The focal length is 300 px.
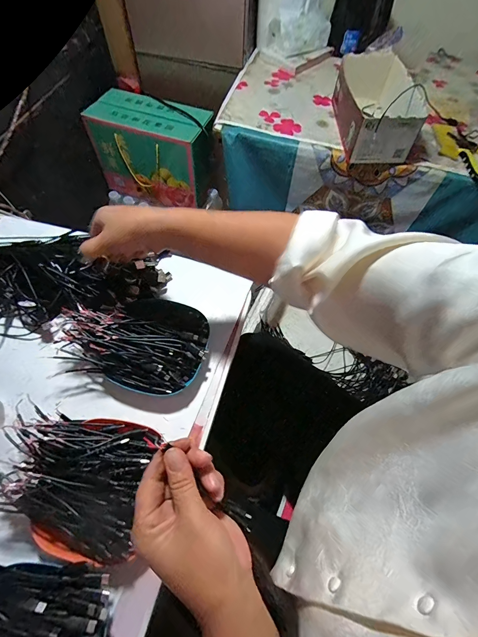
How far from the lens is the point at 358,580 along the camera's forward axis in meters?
0.225

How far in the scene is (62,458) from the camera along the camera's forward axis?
1.083ft

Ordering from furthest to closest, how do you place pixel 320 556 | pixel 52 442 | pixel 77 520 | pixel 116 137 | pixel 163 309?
pixel 116 137
pixel 163 309
pixel 52 442
pixel 77 520
pixel 320 556

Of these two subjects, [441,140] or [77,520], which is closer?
[77,520]

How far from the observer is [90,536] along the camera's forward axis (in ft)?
0.987

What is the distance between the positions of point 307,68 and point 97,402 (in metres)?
0.964

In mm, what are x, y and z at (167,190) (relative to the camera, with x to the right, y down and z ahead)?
(-219, -391, 924)

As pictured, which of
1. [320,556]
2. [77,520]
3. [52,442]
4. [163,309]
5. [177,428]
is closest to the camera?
[320,556]

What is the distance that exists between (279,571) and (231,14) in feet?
3.413

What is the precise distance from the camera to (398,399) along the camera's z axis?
25.0cm

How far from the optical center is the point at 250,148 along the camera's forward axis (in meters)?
0.699

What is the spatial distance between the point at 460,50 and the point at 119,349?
3.630ft

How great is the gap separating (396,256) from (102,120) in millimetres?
860

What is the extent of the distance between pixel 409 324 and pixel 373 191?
58.2 cm

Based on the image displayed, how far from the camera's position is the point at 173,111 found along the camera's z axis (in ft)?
2.698

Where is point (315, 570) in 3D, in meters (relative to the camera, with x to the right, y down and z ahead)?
(0.065, 0.216, 0.260)

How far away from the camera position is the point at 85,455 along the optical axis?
1.084 feet

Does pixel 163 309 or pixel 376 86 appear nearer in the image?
pixel 163 309

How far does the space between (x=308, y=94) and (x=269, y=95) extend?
0.362 feet

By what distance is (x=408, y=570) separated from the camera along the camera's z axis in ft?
0.680

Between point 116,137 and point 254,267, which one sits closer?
point 254,267

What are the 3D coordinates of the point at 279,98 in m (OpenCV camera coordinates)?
(0.101, -0.544, 0.750)

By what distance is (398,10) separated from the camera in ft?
2.674
